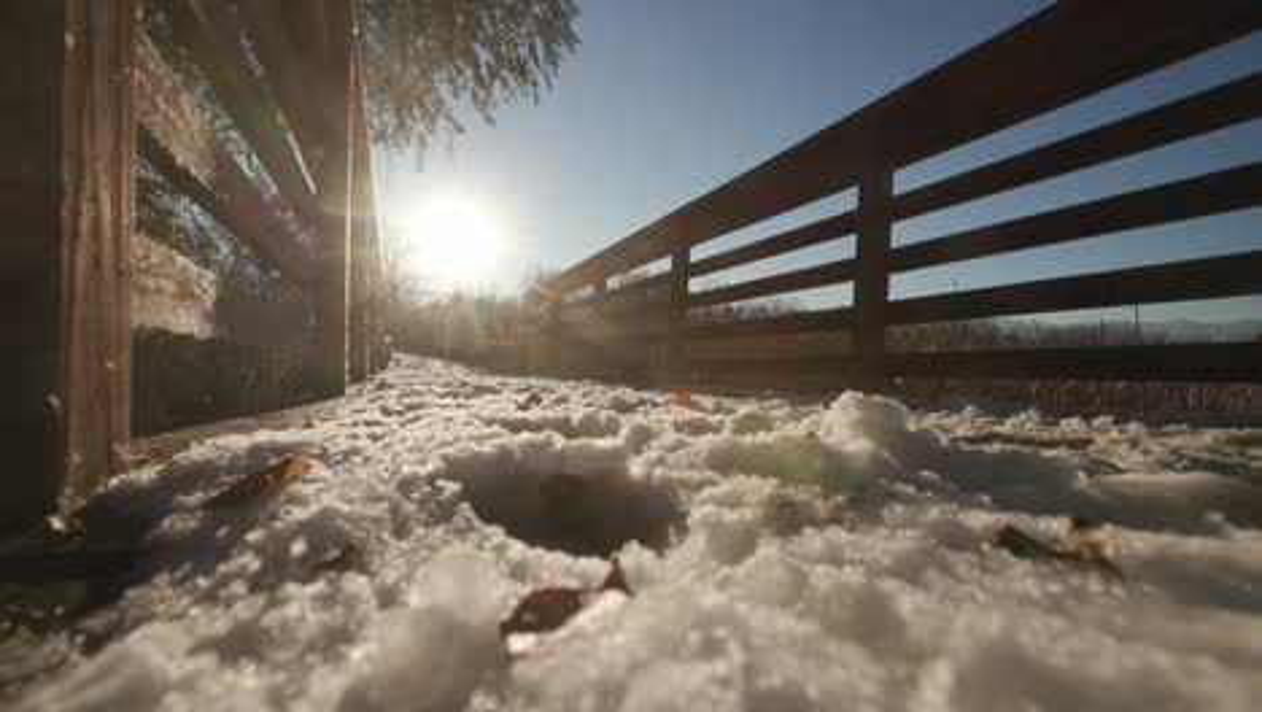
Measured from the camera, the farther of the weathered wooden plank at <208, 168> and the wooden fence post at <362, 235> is the wooden fence post.
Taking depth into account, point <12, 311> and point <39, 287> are 0.8 in apart.
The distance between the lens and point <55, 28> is 16.8 in.
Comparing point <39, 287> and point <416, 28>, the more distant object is point <416, 28>.
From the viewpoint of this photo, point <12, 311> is 16.3 in away.
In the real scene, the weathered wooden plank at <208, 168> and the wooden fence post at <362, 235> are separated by 50.8 in, point to point.
